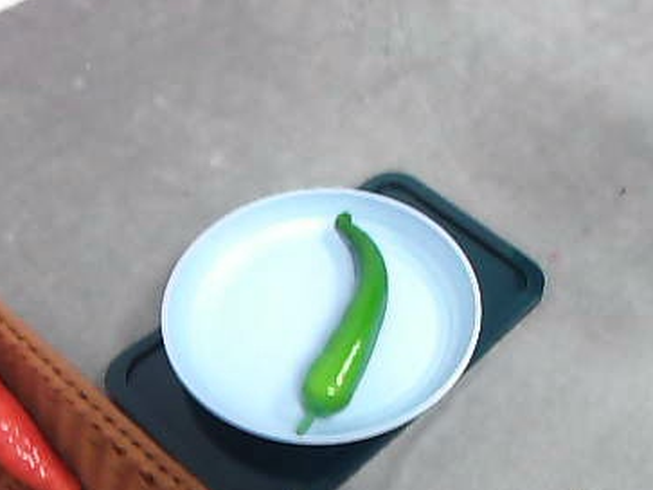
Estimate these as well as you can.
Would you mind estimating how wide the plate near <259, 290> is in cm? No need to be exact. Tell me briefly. Around 20 centimeters, I'd say.
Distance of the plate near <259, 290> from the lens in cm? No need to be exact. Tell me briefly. I'd say 56 centimeters.
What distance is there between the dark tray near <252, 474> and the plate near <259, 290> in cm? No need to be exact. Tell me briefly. About 14 centimeters apart.
